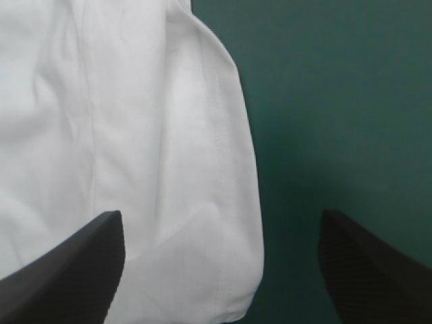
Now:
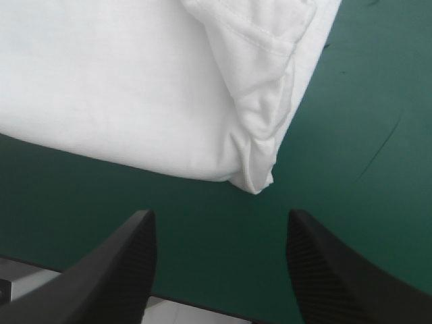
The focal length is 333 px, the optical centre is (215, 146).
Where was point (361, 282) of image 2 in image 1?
on the gripper
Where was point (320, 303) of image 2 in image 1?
on the gripper
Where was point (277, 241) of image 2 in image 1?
out of view
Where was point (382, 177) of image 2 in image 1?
out of view
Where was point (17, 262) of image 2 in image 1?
out of view
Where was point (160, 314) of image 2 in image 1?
out of view
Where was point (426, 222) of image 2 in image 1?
out of view
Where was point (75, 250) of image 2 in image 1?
out of view
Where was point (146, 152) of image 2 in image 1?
out of view
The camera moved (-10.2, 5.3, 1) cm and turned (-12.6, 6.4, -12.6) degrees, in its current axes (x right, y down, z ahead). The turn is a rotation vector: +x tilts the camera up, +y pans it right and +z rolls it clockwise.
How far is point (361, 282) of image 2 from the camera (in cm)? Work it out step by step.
Same point in image 1: it moves with the camera, so can't triangulate
Depth ≈ 7.4 cm
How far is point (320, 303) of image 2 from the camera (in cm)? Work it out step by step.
Same point in image 1: it moves with the camera, so can't triangulate
Depth ≈ 8.9 cm
